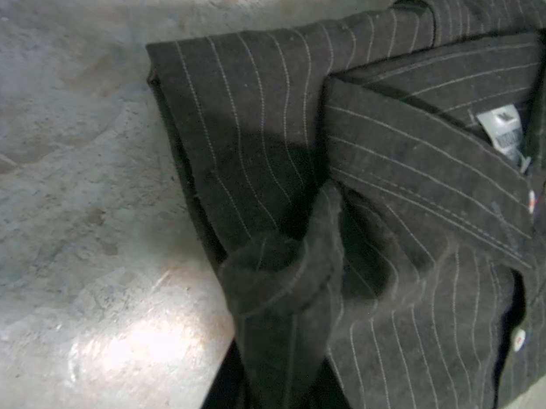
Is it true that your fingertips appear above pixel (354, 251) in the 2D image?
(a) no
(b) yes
(a)
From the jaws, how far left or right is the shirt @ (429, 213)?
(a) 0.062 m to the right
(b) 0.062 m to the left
(a)
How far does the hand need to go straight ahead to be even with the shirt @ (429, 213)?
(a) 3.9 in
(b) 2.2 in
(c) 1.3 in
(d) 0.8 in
(c)
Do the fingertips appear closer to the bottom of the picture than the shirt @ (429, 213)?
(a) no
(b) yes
(b)
